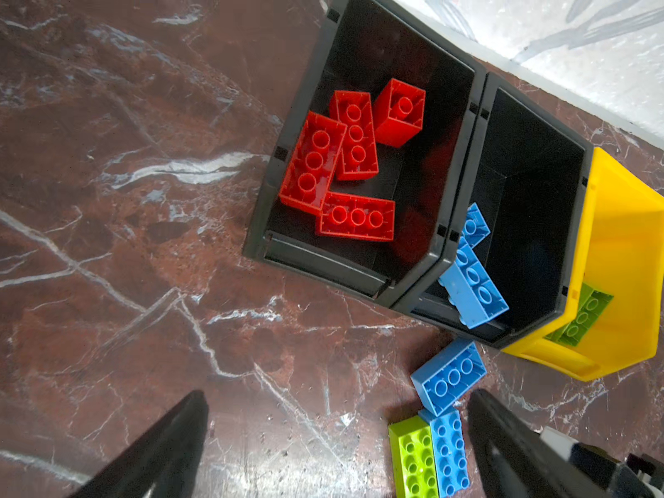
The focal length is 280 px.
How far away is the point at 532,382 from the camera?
302 millimetres

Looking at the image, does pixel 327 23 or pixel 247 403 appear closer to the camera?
pixel 327 23

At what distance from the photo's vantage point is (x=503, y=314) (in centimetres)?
25.3

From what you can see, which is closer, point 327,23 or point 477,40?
point 327,23

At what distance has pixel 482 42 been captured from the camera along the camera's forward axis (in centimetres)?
32.9

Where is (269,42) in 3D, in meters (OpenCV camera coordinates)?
(-0.053, -0.164, 0.239)

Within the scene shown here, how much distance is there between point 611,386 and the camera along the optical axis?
13.37 inches

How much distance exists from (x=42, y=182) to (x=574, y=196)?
395 mm

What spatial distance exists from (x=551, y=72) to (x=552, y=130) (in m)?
0.204

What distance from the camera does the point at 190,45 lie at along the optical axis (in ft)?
0.723

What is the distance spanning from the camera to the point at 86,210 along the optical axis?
0.196 m

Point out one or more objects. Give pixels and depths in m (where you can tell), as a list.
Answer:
- yellow bin (631, 241): 0.268 m
- green lego (581, 319)

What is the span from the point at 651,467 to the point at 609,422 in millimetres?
189

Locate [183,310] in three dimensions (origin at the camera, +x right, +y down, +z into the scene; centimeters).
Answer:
(-11.0, 4.3, 20.9)

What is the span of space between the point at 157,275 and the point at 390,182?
8.08 inches

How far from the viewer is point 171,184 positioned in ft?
0.694

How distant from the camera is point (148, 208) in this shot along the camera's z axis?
0.677 feet

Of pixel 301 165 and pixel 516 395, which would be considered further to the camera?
pixel 516 395
